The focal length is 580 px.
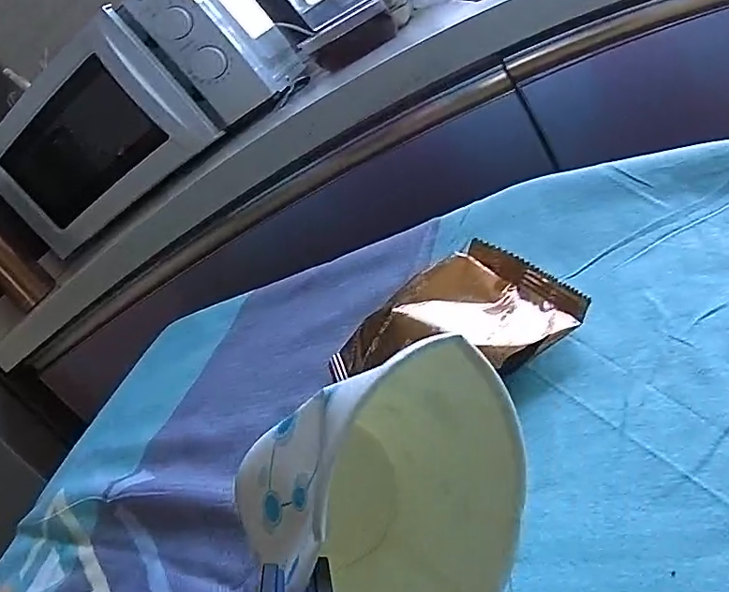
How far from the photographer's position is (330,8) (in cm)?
88.5

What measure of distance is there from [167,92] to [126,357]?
1.168 ft

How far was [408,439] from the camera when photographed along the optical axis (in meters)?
0.142

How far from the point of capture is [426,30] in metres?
0.566

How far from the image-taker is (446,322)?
23.0cm

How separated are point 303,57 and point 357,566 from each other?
2.831 feet

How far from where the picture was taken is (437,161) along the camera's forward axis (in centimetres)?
55.1

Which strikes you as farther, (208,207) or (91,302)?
(91,302)

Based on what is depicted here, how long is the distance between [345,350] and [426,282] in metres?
0.052

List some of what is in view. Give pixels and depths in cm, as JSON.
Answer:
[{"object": "crushed paper cup", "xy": [416, 485], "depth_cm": 14.1}]

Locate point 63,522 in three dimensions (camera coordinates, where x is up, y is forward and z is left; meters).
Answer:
(-0.137, 0.308, 0.191)

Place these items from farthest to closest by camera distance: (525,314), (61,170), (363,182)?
(61,170)
(363,182)
(525,314)

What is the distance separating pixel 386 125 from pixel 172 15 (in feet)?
1.191

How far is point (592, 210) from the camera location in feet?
0.856

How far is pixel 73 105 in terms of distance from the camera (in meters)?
0.720

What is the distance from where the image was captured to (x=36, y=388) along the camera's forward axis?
2.506 ft

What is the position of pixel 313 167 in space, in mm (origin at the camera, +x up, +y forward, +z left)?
(130, 567, 48)

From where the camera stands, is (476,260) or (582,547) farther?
(476,260)
